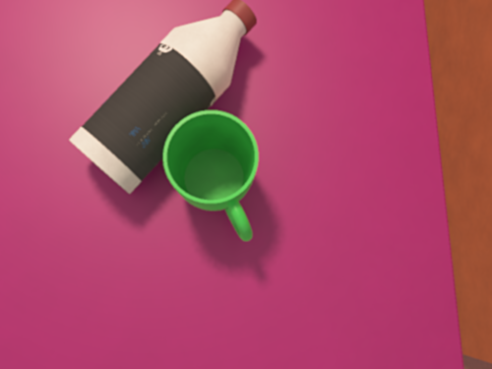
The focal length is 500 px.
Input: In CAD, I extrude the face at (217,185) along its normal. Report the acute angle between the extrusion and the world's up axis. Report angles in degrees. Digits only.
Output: 0
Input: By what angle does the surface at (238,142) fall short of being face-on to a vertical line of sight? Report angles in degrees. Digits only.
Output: 85
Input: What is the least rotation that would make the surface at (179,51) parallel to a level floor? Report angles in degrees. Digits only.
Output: 10
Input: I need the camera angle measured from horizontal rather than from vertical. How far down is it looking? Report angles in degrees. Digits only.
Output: 79
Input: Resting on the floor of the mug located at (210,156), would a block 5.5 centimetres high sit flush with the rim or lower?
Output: yes
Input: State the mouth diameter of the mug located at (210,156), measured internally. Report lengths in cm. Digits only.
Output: 6.8
